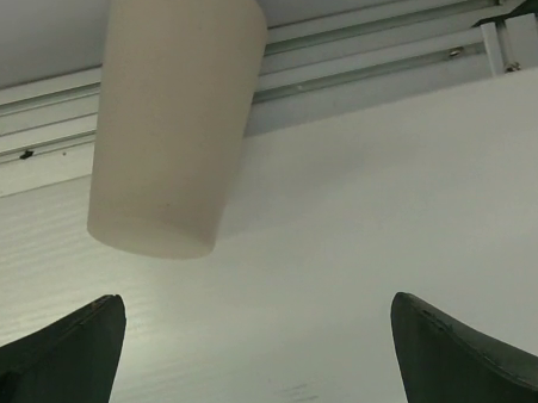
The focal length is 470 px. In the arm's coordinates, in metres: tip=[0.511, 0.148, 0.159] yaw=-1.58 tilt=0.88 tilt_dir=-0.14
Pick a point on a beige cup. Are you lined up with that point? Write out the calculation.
Beige cup: at (174, 105)
Going straight down, the gripper lands at: (223, 279)
Gap right in the image ≈ -0.028 m
Gap up in the image ≈ 0.086 m
Image right, in the arm's axes = (cos(yaw), sin(yaw)) = (cos(-1.58), sin(-1.58)) = (-0.009, -1.000)
Image up, in the arm's axes = (-sin(yaw), cos(yaw)) = (1.000, -0.009)
Move = gap right × image right + gap up × image up = -0.028 × (-0.009, -1.000) + 0.086 × (1.000, -0.009) = (0.086, 0.027) m
New position = tip + move = (0.511, 0.148) + (0.086, 0.027) = (0.597, 0.175) m
Length of the move = √(0.086² + 0.027²) = 0.090 m
Lined up (within 0.02 m)? 0.090 ≥ 0.02, so no
